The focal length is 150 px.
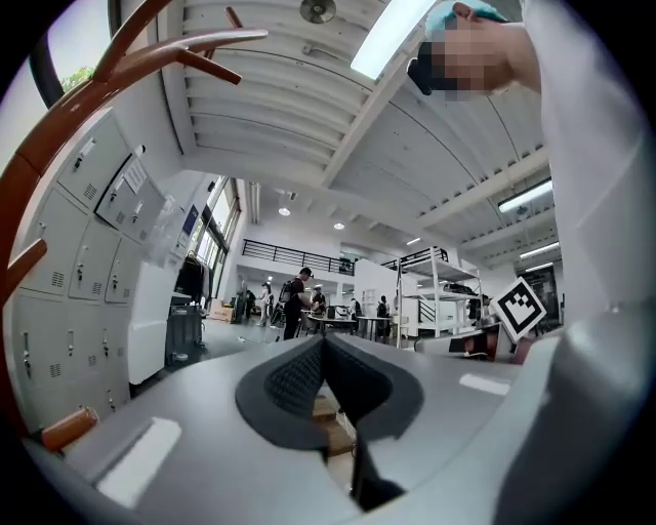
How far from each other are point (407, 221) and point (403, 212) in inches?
7.10

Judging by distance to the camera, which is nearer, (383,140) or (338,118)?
(338,118)

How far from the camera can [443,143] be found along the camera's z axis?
3.924ft

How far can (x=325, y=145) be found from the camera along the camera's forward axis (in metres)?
1.519

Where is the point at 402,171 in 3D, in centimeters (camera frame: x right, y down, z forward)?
(101.3, -115.4, 174.1)

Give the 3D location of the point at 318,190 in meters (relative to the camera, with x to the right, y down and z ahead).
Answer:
(-0.085, -0.901, 1.897)

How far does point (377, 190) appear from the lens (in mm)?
2152

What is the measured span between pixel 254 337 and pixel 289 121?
4013 millimetres

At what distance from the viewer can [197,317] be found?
1.946 metres

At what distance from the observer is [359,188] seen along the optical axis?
7.102 ft

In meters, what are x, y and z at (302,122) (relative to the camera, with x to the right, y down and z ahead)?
(-0.227, -1.422, 1.280)

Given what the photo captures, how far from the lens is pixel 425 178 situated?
5.758ft

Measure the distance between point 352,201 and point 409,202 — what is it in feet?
3.387

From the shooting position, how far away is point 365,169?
71.50 inches

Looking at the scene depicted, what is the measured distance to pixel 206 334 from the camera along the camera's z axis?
249.2 cm

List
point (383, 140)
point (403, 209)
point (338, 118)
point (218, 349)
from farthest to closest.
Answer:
1. point (403, 209)
2. point (218, 349)
3. point (383, 140)
4. point (338, 118)

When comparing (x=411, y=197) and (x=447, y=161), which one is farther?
(x=411, y=197)

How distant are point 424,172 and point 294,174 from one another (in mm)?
1693

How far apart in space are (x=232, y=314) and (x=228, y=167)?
4.526m

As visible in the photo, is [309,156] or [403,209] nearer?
[309,156]

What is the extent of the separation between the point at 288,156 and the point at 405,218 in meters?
2.133

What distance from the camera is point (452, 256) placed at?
10.145 ft

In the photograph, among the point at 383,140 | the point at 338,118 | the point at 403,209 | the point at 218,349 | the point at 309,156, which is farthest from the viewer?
the point at 403,209
